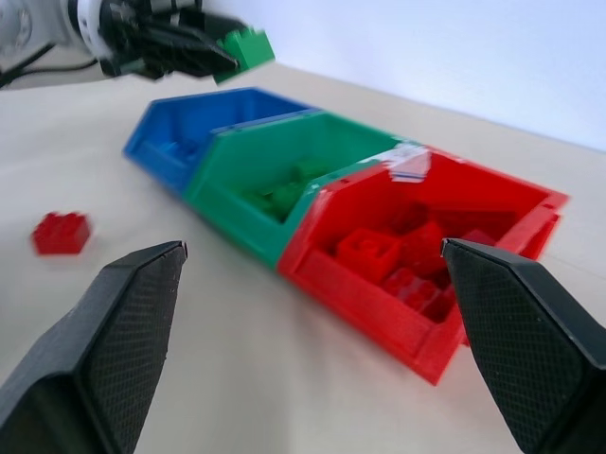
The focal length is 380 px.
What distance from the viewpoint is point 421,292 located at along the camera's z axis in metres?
0.23

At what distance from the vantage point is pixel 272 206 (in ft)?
1.10

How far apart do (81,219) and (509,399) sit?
31.2 centimetres

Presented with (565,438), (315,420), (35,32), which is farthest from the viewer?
(35,32)

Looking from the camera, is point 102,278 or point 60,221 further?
point 60,221

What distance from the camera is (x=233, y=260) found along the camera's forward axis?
288 mm

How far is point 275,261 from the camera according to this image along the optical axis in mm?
254

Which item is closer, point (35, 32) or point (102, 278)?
point (102, 278)

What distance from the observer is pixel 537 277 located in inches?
2.78

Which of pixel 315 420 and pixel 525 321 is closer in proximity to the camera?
pixel 525 321

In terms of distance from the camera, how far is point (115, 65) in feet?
0.91

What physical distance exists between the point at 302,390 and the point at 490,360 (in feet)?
0.46

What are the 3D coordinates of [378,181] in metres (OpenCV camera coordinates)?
(0.060, -0.033, 0.280)

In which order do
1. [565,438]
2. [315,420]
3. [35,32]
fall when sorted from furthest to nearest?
1. [35,32]
2. [315,420]
3. [565,438]

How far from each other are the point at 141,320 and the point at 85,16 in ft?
0.90

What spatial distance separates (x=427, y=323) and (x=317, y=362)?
0.07 metres

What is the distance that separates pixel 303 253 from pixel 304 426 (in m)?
0.10

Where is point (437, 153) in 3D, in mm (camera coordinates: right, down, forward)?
(116, -60, 310)

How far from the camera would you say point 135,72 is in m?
0.30

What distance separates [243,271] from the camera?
27.7cm

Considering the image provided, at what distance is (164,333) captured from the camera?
0.280 ft

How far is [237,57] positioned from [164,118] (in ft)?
0.53

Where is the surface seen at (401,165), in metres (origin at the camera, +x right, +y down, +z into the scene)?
(0.082, -0.047, 0.296)
